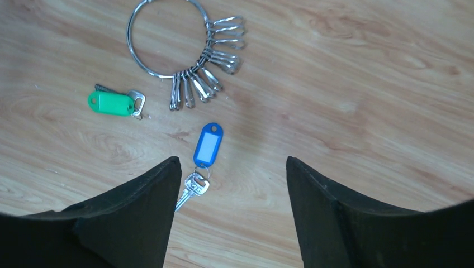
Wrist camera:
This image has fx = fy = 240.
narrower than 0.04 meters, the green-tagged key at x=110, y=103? Yes
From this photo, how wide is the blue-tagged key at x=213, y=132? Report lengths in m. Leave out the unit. 0.023
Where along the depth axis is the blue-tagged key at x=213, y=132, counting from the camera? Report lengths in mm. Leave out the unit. 249
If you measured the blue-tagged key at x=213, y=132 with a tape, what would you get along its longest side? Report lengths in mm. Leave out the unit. 50
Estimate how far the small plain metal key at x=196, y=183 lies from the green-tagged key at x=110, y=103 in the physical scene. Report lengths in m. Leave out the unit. 0.120
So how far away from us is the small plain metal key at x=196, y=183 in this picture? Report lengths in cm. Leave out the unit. 25.8
